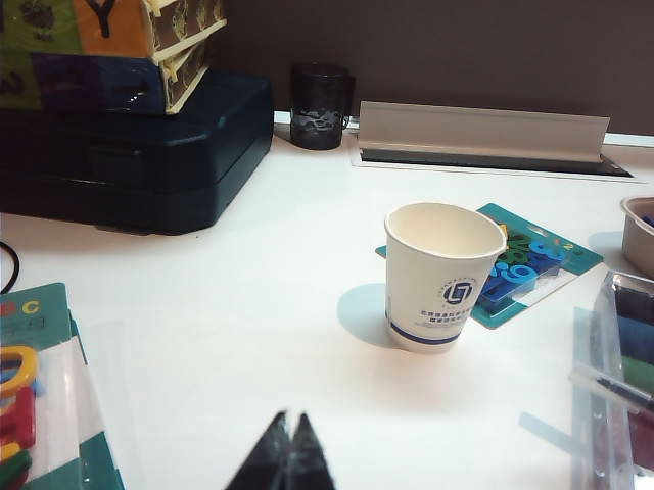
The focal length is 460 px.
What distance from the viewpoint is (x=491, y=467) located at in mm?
248

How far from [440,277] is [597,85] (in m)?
0.58

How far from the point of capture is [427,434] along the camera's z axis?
10.33 inches

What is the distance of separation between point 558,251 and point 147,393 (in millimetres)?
373

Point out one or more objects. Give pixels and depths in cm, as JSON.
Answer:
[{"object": "small black mug", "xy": [320, 105], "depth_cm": 61.0}, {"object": "teal letter-puzzle card", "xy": [531, 266], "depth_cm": 40.1}, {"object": "dark blue case", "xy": [133, 154], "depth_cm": 37.9}]

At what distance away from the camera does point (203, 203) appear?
419 millimetres

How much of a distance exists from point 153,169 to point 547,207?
1.374 ft

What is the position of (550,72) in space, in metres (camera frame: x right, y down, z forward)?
(0.311, -0.252, 0.676)

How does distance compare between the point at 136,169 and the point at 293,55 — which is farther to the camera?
the point at 293,55

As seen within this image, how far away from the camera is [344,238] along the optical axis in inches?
17.31

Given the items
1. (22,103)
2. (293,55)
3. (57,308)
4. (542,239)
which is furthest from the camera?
(293,55)

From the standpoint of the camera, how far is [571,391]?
0.30 metres

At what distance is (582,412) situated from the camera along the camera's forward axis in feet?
0.93

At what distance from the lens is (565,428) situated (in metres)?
0.27

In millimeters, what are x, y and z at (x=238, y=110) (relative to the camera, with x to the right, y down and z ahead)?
(-98, -137, 469)

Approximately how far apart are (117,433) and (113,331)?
0.08 metres

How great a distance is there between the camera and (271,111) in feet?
1.94

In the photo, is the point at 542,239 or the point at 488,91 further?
the point at 488,91
